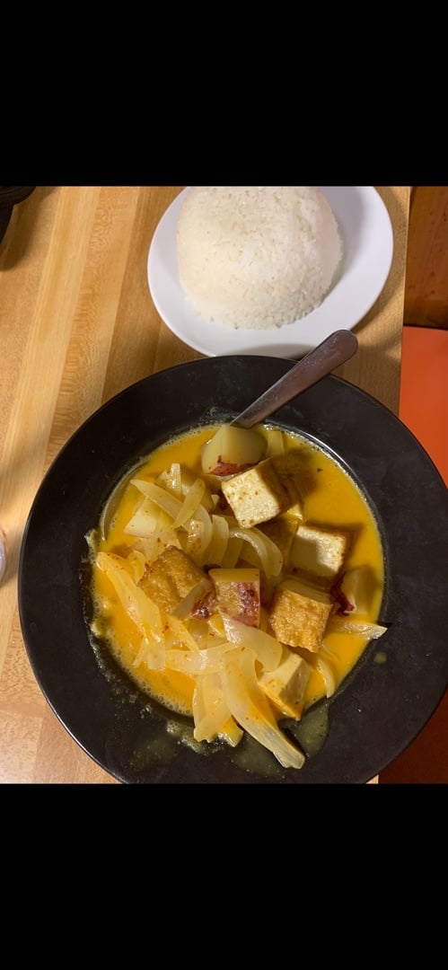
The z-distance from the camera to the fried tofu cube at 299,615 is 0.555 meters.
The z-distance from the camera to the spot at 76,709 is 0.565 meters.
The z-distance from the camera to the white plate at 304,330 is 0.660 meters.
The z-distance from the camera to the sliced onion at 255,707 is 0.560 meters.
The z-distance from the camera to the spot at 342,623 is 0.574 meters.
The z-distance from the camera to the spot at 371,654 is 0.567 meters.
